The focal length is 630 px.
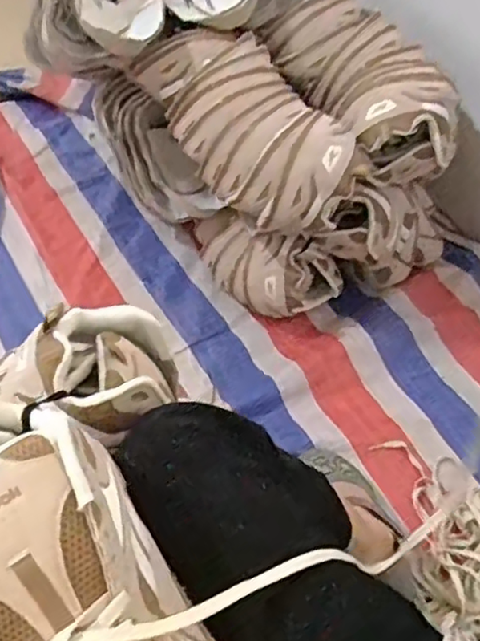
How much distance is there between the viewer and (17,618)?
0.317 m

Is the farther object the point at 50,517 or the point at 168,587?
the point at 168,587

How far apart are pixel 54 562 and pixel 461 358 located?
0.744 metres

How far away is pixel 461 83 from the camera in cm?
117.2

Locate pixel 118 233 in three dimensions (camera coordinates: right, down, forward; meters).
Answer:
(-0.213, -0.153, 1.108)

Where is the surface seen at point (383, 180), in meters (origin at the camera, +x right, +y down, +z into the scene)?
(0.191, -0.186, 0.833)

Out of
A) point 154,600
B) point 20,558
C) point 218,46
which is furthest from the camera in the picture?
point 218,46

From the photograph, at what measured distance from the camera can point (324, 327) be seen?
961mm

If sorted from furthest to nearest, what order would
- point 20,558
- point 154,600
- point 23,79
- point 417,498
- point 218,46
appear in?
point 23,79
point 218,46
point 417,498
point 154,600
point 20,558

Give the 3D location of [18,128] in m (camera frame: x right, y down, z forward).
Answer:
(-0.437, -0.379, 1.258)

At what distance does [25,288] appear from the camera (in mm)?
1014

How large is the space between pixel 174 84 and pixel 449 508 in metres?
0.670

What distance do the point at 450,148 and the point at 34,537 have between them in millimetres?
686

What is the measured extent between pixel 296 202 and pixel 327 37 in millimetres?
291

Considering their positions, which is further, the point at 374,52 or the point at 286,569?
the point at 374,52

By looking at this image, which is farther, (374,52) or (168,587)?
(374,52)

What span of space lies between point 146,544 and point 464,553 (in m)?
0.470

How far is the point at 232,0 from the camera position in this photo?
0.946 metres

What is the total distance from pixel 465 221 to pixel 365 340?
0.305m

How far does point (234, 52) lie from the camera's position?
0.875 meters

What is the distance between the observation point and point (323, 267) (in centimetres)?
92.0

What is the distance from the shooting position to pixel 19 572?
1.036 ft

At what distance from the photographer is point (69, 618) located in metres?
0.321
